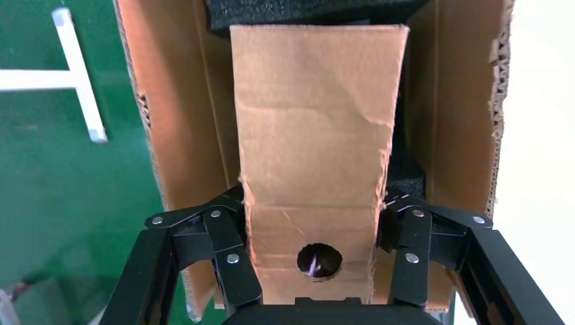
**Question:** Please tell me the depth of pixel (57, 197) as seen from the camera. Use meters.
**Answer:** Close to 1.244 meters.

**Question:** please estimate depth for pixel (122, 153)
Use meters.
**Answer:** Estimated at 1.120 meters.

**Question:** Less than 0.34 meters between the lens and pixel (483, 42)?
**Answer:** yep

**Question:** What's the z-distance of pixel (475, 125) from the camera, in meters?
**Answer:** It's about 0.241 meters away.

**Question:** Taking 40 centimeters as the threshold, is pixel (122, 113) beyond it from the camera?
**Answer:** yep

